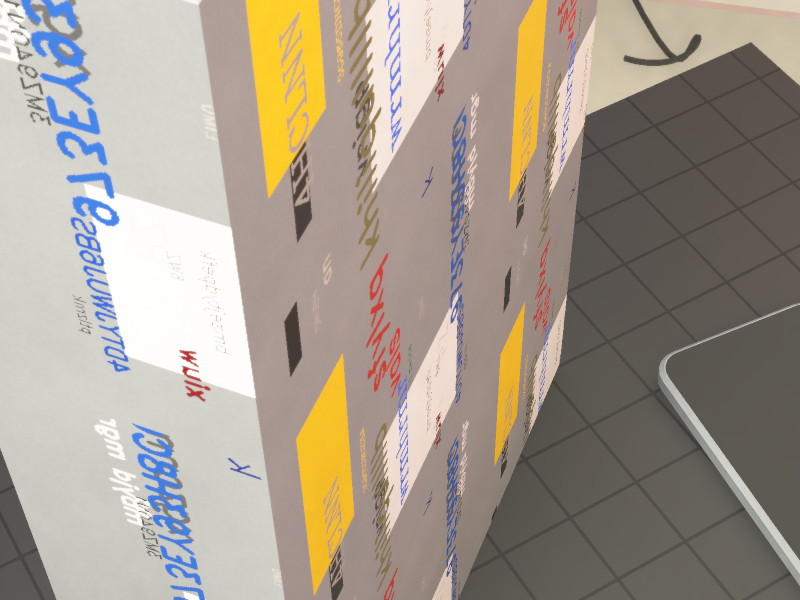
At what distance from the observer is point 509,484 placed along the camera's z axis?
533 mm

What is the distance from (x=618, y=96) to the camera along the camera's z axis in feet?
5.53

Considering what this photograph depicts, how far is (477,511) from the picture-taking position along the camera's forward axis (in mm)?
491

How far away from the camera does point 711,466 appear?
536 mm

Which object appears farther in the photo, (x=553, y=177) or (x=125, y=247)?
(x=553, y=177)

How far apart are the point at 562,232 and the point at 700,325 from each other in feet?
0.35

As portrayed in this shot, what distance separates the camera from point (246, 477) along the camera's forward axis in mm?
280

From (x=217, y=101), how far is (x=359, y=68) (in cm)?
5.5

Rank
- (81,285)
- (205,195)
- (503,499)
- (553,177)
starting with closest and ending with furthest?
(205,195) < (81,285) < (553,177) < (503,499)

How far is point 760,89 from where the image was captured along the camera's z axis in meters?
0.65

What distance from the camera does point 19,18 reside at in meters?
0.21

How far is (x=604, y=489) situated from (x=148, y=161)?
33.6cm

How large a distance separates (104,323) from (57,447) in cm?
5.0

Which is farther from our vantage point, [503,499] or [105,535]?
[503,499]

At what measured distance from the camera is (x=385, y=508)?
371 mm

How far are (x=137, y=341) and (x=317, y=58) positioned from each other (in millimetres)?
57

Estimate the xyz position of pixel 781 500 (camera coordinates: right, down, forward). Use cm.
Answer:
(12.5, 6.6, 51.7)

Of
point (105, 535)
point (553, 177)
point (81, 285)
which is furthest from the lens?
point (553, 177)

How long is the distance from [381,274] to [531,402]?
8.99 inches

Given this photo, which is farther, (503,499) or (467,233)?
(503,499)

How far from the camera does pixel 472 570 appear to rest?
51.2 centimetres

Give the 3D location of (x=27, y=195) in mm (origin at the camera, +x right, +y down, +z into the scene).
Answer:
(-57, -16, 241)

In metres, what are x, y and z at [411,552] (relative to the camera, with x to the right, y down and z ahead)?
(0.003, 0.066, 0.414)
